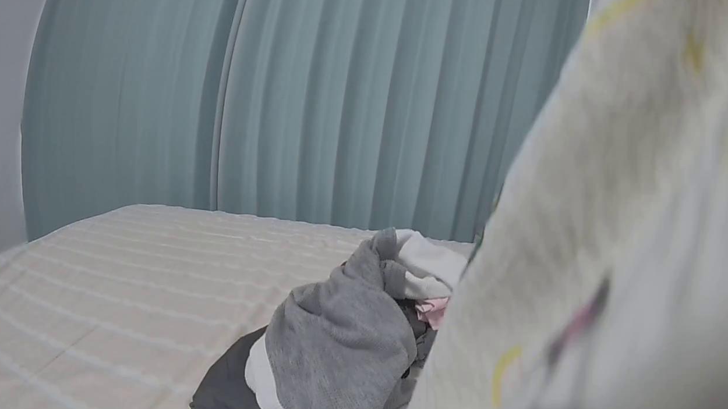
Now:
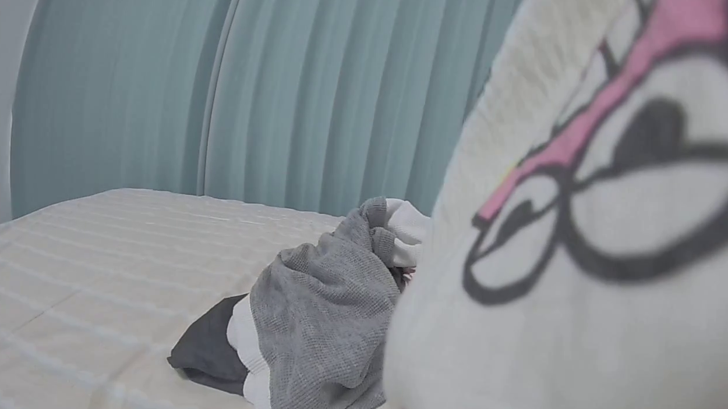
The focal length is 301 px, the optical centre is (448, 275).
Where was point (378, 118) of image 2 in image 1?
[388, 127]
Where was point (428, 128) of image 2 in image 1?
[438, 135]
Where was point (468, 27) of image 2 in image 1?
[475, 31]
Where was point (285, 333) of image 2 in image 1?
[300, 379]
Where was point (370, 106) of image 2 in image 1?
[379, 115]
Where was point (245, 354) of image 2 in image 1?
[264, 400]
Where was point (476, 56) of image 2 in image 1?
[484, 60]
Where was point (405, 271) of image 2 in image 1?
[417, 303]
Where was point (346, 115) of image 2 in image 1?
[355, 125]
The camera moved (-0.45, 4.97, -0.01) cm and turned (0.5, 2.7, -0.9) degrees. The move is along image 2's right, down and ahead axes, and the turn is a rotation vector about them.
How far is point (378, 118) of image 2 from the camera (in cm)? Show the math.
Same point in image 1: (388, 127)
Lens distortion: too large to triangulate
Estimated depth ≈ 128.8 cm
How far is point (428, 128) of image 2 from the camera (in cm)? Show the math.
Same point in image 1: (438, 135)
Lens distortion: too large to triangulate
Estimated depth ≈ 136.3 cm
